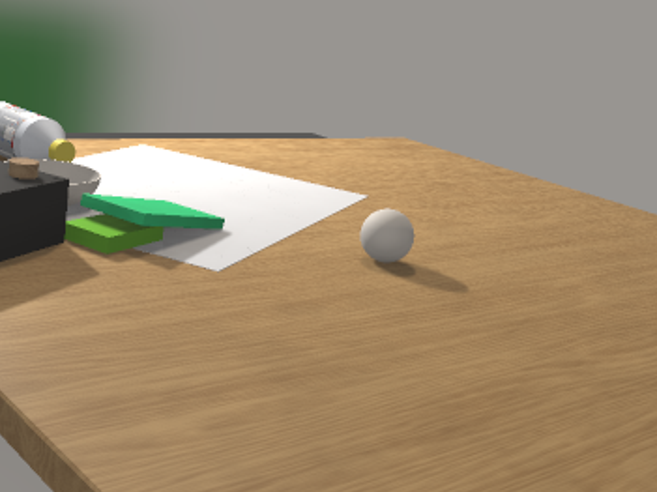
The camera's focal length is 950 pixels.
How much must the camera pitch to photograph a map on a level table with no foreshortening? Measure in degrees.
74
